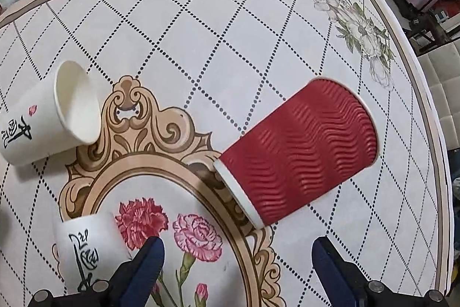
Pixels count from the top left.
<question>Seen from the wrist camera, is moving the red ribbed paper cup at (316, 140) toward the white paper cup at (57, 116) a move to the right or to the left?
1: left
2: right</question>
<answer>1</answer>
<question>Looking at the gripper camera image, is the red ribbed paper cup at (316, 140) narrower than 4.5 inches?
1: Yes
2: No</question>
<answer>1</answer>
